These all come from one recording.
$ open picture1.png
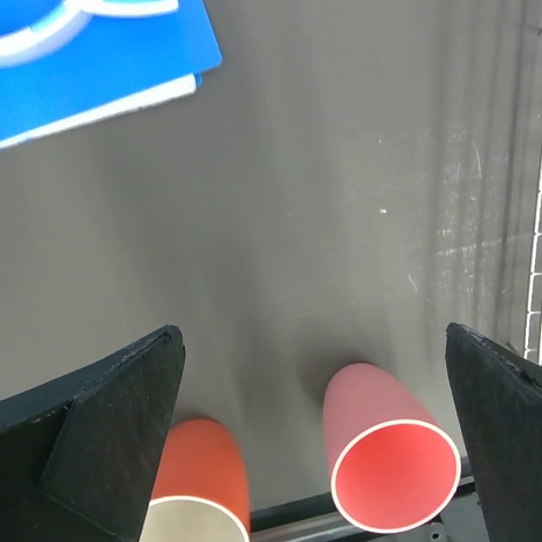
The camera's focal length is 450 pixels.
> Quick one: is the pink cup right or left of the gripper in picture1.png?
Right.
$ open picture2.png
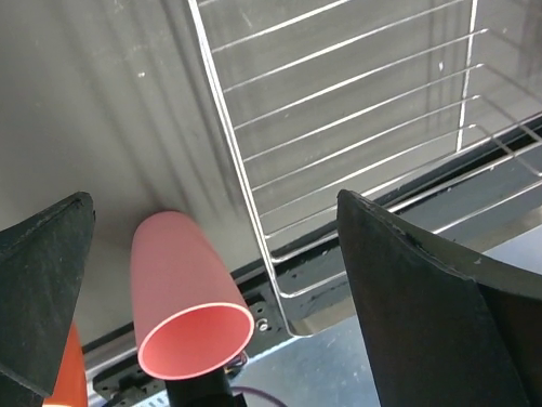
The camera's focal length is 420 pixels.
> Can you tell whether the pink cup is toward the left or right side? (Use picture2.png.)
Left.
